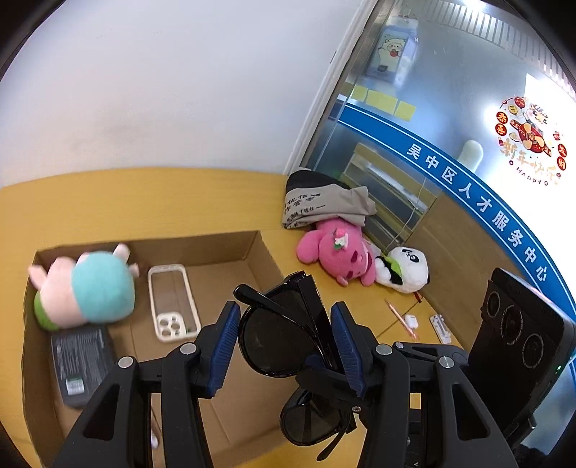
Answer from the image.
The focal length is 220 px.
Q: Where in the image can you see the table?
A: column 144, row 202
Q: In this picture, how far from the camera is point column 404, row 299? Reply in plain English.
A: I'd say 61.2 centimeters.
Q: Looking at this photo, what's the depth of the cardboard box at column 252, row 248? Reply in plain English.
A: 46.1 centimeters or so.
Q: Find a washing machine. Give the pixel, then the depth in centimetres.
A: I can't tell, because I don't see any washing machine.
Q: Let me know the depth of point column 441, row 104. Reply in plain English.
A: Point column 441, row 104 sits about 50.6 centimeters away.
